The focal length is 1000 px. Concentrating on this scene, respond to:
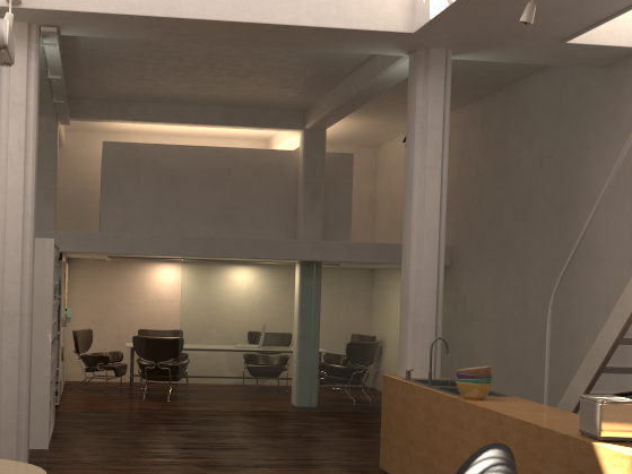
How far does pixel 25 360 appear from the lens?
1085 cm

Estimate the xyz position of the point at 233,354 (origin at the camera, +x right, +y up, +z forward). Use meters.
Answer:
(-1.43, -2.04, 17.24)

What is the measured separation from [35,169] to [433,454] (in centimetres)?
531

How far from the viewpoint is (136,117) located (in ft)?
57.5

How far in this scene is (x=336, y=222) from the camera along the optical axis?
18.8 meters

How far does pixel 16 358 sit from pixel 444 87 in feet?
19.1

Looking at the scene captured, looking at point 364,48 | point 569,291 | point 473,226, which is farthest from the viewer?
point 473,226

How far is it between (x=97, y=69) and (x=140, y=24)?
13.7ft

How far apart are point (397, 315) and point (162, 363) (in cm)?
435

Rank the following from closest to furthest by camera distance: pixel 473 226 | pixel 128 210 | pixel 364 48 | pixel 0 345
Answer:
pixel 0 345 < pixel 364 48 < pixel 473 226 < pixel 128 210

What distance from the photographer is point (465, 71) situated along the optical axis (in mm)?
14793

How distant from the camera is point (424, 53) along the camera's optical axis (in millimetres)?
12001

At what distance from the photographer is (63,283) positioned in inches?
689

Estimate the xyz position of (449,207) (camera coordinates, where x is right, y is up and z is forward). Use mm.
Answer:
(2318, 502, 17969)

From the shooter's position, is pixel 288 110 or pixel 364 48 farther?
pixel 288 110

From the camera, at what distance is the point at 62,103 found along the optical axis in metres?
15.5

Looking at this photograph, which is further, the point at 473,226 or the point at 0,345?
the point at 473,226

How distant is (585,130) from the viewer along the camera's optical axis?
13.3m

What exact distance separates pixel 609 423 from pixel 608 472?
0.41 metres

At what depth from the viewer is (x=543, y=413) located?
347 inches

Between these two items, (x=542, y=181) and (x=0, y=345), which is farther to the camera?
(x=542, y=181)

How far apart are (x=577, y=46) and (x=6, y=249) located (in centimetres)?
680

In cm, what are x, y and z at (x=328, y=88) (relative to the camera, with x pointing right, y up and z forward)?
(18, 233, 1616)
